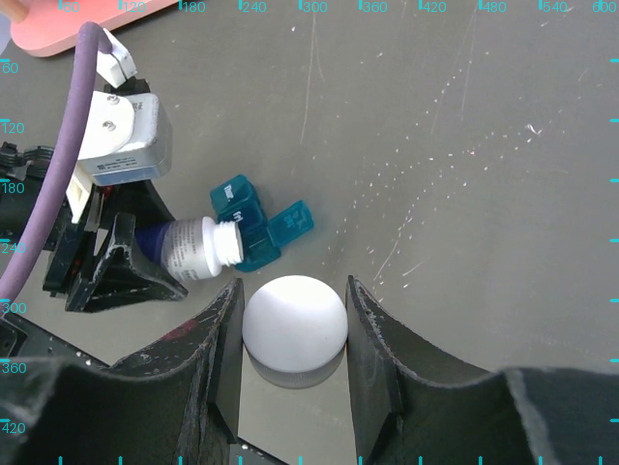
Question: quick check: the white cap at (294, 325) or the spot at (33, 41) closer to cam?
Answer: the white cap at (294, 325)

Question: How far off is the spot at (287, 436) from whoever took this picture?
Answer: 0.294 m

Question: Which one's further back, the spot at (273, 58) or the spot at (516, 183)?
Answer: the spot at (273, 58)

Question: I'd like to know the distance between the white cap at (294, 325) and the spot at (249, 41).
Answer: 0.409 m

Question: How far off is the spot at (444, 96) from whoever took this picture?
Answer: 0.341 m

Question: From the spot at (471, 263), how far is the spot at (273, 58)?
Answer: 0.304 m

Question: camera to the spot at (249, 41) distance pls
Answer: 0.441 m

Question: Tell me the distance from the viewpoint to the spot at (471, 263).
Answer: 0.291 m

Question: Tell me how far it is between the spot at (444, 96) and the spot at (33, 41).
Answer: 0.577 m

